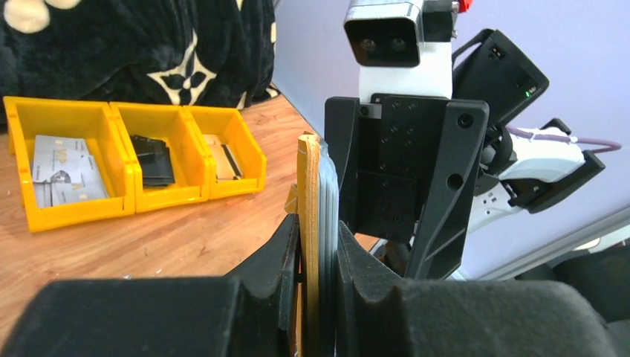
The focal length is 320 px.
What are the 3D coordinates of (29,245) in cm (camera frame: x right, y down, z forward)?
(-37.0, 8.0, 40.3)

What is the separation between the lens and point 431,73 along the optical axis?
0.193 m

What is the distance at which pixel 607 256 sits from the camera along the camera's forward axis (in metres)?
2.202

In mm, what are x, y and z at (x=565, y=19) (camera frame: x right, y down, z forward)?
(490, -323, 633)

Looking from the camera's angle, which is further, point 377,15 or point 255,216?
point 255,216

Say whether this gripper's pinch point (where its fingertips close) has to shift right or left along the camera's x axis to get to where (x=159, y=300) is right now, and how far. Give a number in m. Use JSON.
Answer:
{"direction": "left", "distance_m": 0.016}

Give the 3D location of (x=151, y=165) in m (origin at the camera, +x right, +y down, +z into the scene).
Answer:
(-0.294, -0.028, 0.554)

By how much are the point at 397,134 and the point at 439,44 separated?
0.056 meters

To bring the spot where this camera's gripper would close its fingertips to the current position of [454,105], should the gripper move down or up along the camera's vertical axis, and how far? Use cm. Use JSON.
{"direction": "up", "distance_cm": 5.9}

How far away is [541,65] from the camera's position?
0.674 m

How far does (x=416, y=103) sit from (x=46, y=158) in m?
0.528

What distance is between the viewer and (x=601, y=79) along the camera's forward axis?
63.3cm

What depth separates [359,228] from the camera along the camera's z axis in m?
0.233

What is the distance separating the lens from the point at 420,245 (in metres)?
0.163

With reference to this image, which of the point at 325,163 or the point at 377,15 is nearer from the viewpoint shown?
the point at 325,163

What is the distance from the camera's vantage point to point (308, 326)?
101 millimetres

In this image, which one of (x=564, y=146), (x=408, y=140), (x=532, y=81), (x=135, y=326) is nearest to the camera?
(x=135, y=326)

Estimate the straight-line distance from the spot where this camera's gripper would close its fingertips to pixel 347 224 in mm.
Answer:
53

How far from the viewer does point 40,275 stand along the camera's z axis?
39.1 cm

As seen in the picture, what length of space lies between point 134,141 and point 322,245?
1.881 feet

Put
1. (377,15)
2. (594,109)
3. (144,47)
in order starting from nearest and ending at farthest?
1. (377,15)
2. (144,47)
3. (594,109)

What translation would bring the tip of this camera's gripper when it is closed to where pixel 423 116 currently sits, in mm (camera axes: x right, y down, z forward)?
(61, -57, 40)

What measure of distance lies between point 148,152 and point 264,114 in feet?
1.151

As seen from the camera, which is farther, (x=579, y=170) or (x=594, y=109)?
(x=594, y=109)

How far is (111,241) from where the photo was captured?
460 millimetres

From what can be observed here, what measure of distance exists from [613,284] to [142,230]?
2707 millimetres

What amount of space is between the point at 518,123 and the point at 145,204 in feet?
2.557
